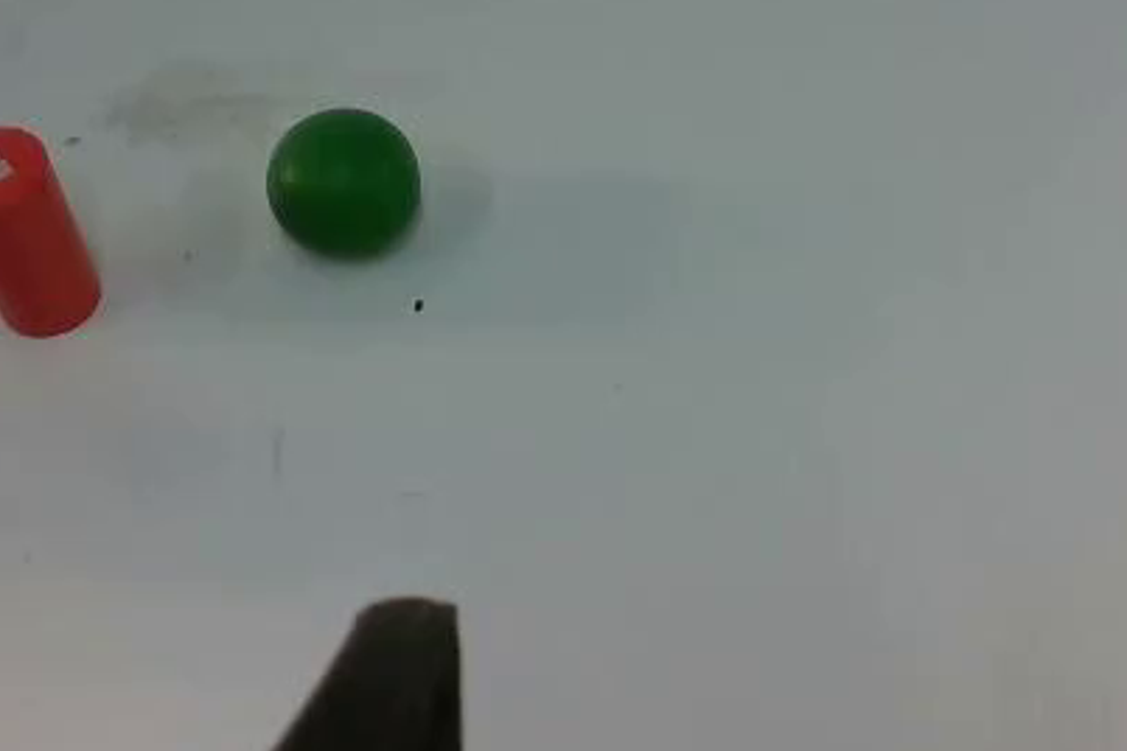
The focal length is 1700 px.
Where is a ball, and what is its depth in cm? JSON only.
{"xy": [346, 189], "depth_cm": 47.4}
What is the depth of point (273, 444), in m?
0.459
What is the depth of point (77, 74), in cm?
55.4
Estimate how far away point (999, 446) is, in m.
0.450
